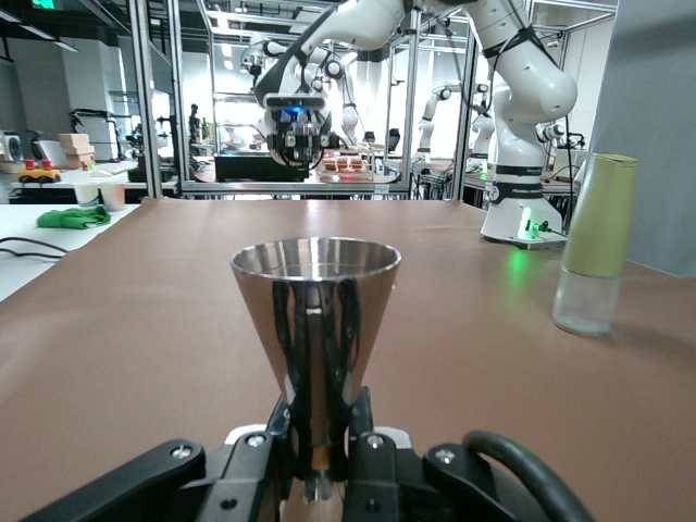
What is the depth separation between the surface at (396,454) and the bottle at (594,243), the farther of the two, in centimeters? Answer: That's about 41.6 cm.
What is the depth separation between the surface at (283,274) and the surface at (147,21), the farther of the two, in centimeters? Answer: That's about 119.9 cm.
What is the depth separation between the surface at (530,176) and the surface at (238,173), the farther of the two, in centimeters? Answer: That's about 114.9 cm.
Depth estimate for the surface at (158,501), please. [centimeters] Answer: About 10.2 cm from the camera.
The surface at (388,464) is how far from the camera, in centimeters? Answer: 10.8 cm, roughly.
